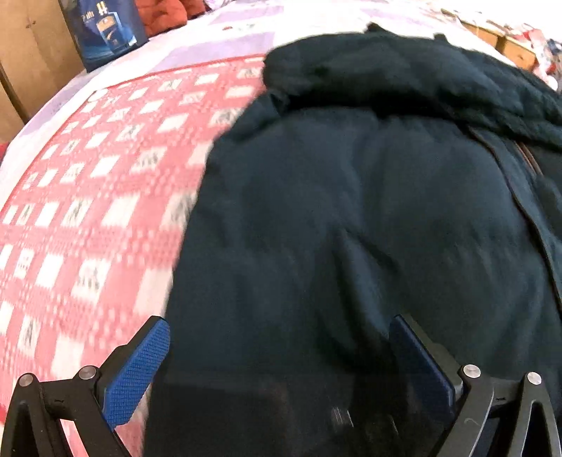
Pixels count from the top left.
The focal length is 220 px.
the spot at pixel 116,202 camera range: 17.7 centimeters.
camera-to-spot at pixel 87,176 distance: 20.1 centimeters.
distance the spot at pixel 93,246 to the spot at pixel 108,244: 2.0 centimeters.
distance between the spot at pixel 87,176 and the spot at pixel 116,202: 9.0 centimeters.
nearer item, the spot at pixel 108,244 vs the spot at pixel 159,310: The spot at pixel 159,310.
the spot at pixel 93,246 depth: 15.4 centimeters.
estimated depth of the spot at pixel 124,263: 14.5 centimeters.
